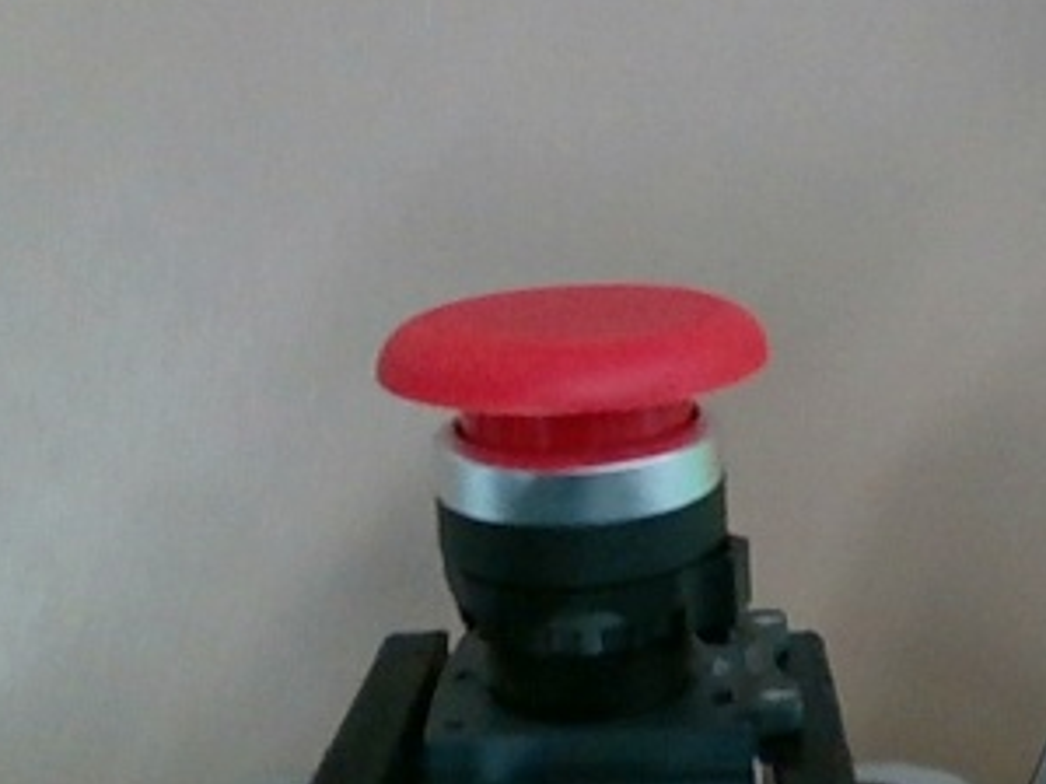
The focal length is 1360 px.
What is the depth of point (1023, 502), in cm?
36.9
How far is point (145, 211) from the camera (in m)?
0.353
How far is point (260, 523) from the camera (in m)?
0.369
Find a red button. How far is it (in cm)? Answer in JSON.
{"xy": [561, 376], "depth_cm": 13.4}
